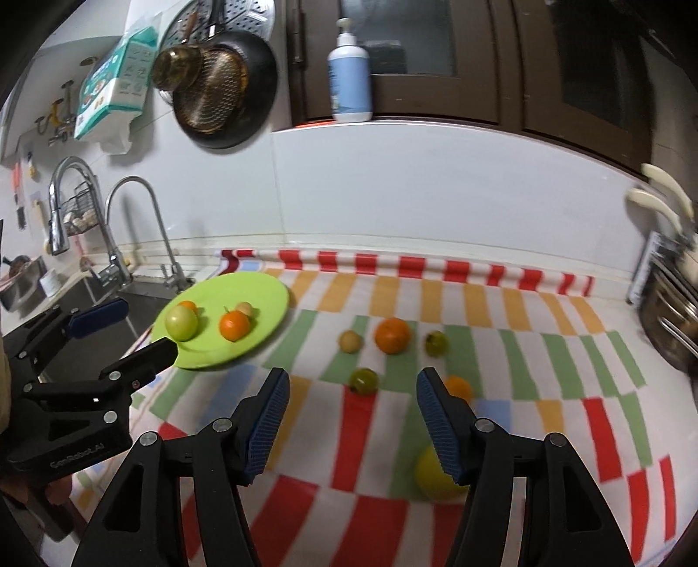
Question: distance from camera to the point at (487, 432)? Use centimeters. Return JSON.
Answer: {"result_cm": 7}

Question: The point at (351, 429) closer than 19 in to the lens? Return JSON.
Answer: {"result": true}

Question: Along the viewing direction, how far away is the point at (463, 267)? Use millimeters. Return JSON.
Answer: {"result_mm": 399}

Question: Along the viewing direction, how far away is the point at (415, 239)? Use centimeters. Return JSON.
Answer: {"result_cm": 42}

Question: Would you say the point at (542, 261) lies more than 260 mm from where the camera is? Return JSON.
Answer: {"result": true}

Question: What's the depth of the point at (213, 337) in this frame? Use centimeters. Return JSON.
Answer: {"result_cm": 33}

